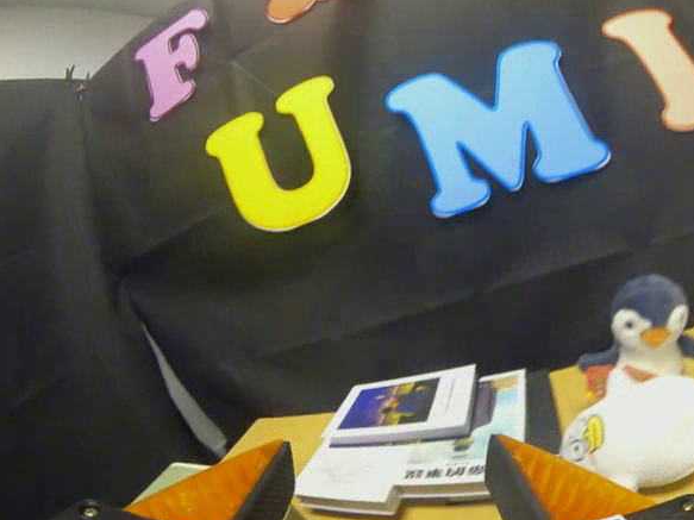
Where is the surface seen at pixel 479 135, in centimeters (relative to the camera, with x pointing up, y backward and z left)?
(26.6, -64.9, -23.3)

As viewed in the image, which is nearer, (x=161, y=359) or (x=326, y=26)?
(x=326, y=26)

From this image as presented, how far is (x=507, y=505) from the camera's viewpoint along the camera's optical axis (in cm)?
9.7

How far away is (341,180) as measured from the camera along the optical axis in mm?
770

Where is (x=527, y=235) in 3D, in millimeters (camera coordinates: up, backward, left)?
(57, -651, -324)

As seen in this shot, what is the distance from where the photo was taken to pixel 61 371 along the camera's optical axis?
0.820m

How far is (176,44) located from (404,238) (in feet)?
3.031

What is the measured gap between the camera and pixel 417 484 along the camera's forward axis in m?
0.396

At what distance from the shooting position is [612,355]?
0.418 m

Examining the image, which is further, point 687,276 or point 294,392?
point 294,392

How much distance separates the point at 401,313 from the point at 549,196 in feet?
1.281

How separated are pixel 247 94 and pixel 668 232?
37.28 inches

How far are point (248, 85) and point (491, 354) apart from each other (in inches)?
34.34

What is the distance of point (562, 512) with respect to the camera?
0.072m

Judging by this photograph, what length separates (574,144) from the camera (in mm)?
582

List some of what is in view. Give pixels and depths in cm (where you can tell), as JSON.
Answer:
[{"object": "plain pale wall", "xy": [10, 43]}, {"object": "plush penguin", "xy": [646, 329], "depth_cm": 34.7}, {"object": "white plush toy", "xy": [650, 431], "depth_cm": 26.9}]

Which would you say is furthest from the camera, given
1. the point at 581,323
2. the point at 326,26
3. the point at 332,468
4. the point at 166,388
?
the point at 166,388

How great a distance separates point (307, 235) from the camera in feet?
2.705
